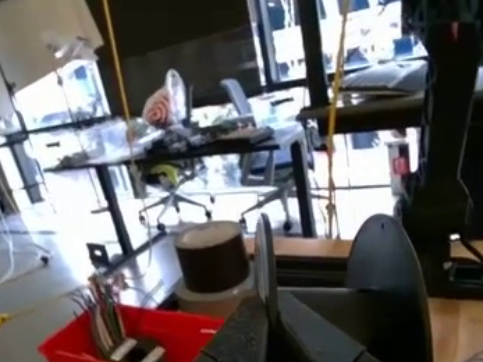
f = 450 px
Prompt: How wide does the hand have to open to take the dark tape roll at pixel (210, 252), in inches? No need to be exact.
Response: 4 in

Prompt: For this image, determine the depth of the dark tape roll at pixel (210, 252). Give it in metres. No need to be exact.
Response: 0.64 m or so.

